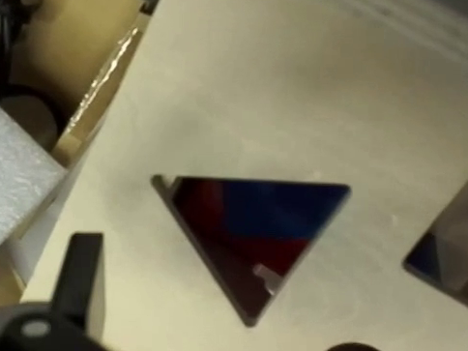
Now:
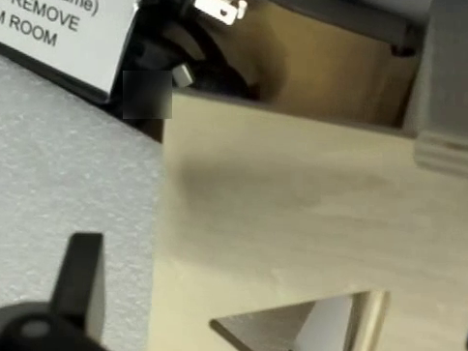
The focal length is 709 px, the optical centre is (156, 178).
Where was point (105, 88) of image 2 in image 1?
out of view
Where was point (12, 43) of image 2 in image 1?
out of view
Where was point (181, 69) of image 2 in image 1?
out of view
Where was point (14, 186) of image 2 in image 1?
out of view
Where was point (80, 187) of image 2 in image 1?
out of view
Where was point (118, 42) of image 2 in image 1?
out of view
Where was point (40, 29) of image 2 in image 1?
out of view
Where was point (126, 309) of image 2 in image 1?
out of view
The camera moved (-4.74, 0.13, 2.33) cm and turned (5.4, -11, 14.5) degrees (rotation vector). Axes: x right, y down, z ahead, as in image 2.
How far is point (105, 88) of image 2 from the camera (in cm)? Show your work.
Same point in image 1: out of view, so can't triangulate
Depth by eye ≈ 27.6 cm
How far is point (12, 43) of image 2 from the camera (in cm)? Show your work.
Same point in image 1: out of view, so can't triangulate
Depth by eye ≈ 28.6 cm
